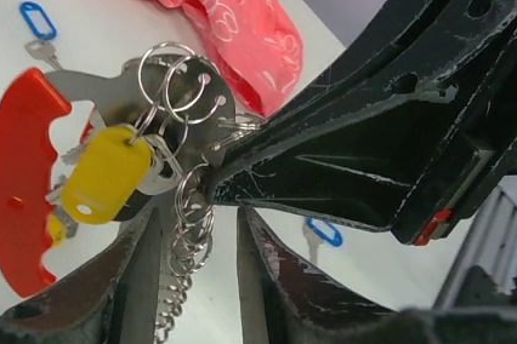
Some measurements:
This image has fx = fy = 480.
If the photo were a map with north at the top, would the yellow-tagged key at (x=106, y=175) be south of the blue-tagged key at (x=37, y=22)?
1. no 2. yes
2
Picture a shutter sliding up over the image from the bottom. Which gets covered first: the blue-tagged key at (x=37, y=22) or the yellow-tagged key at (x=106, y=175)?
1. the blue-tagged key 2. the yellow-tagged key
2
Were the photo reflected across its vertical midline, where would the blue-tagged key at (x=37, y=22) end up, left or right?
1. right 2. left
1
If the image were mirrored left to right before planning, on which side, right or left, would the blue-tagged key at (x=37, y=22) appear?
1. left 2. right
2
